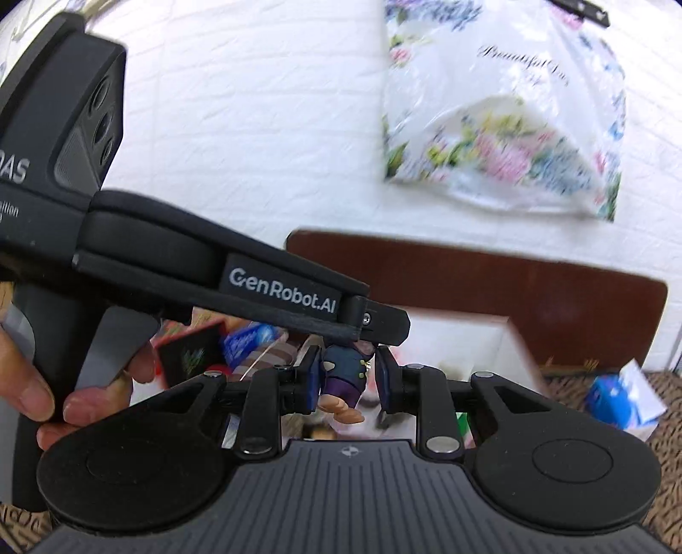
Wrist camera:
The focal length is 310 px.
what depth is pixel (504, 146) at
around 16.7 in
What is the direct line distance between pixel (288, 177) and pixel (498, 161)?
around 13.8 in
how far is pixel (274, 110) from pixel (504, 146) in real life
around 15.2 in
